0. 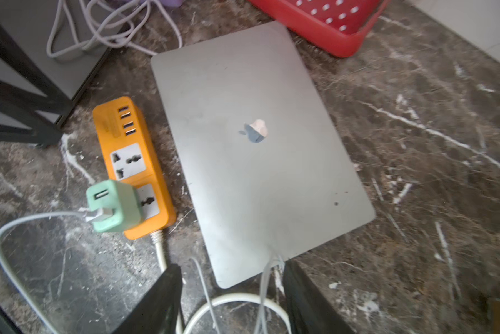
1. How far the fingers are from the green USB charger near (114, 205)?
Looks like 12.5 cm.
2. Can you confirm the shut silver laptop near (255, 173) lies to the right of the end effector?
Yes
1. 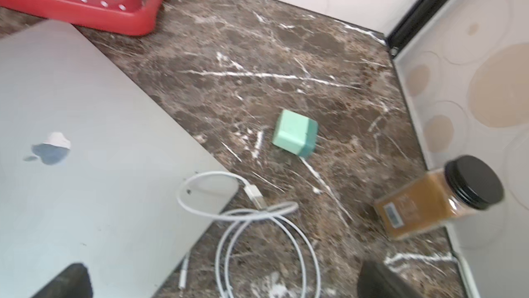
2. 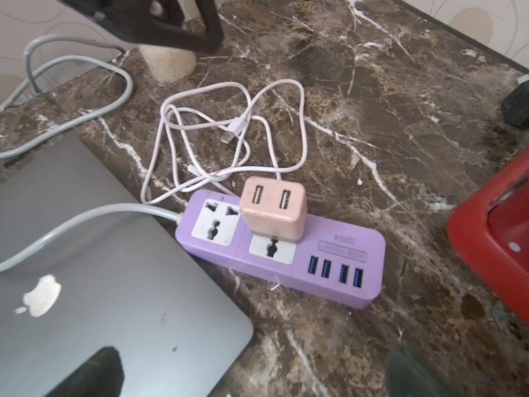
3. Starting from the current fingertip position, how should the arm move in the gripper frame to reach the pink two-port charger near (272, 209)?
Approximately 1.0 cm right, 0.8 cm up and 9.0 cm forward.
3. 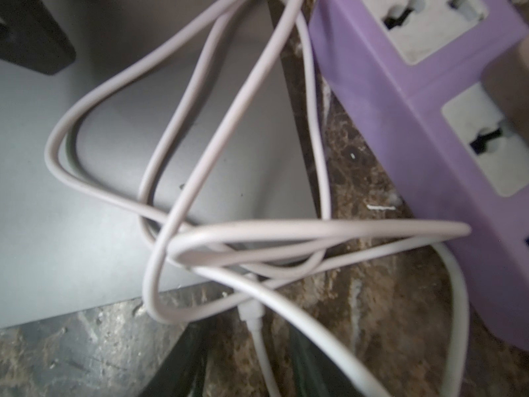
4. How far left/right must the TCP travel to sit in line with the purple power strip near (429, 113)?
That's 6.0 cm right.
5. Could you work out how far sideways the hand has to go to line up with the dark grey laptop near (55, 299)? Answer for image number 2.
Estimate: 16.7 cm left.
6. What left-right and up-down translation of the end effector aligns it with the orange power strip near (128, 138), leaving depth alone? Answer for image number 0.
12.6 cm left and 1.5 cm up in the tool frame.
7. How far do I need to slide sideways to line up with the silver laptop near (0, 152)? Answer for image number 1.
About 20.3 cm left.
